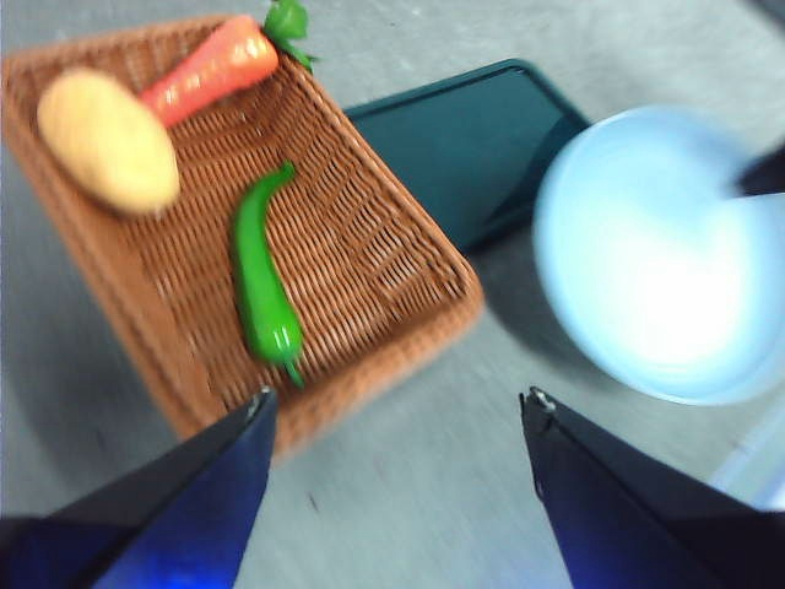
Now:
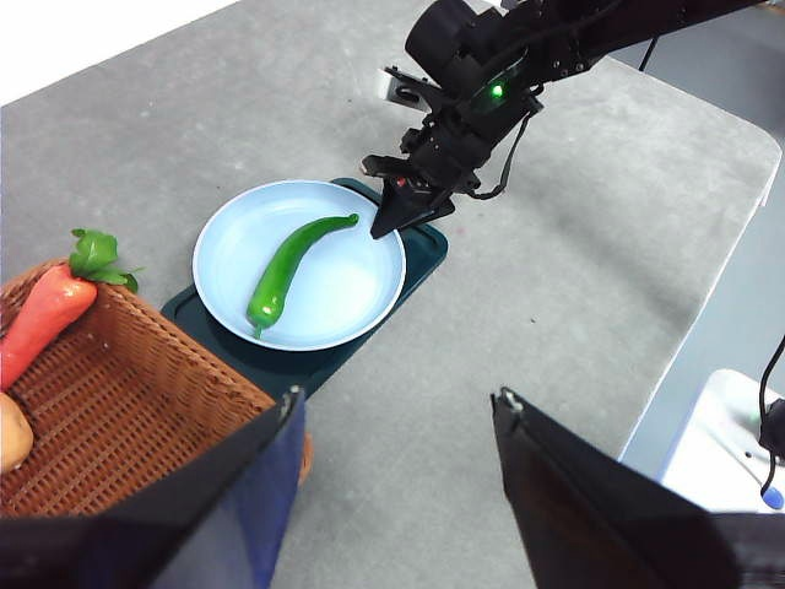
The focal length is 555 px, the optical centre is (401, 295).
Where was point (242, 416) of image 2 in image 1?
[405, 243]
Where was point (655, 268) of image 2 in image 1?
out of view
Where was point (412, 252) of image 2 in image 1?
hidden
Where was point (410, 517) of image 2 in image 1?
hidden
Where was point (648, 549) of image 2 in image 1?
on the gripper
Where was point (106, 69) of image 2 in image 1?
out of view
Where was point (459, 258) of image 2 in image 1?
hidden
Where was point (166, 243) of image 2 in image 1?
[331, 57]
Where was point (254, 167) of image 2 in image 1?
[432, 15]
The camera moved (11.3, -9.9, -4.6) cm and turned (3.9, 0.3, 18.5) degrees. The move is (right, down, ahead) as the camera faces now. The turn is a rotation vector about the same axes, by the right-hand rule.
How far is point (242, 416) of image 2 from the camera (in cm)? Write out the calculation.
In image 1: (405, 243)
Lens distortion: small
Without the rotation = (405, 243) rotated by (-3.9, -0.3, -18.5) degrees = (392, 282)
Parallax in x = 392 − 242 = 150 px
Pixels from centre = 392 − 401 = -9 px
Depth = (focal length × move right − pixels from centre × move ahead) ÷ parallax = (555 × 11.3 − (-9) × (-4.6)) ÷ 150 = (6271.5 − 41.4) ÷ 150 = 6230.1 ÷ 150 = 41.5 cm
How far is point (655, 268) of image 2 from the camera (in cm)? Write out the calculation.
In image 1: out of view, so can't triangulate
Depth ≈ 61.6 cm
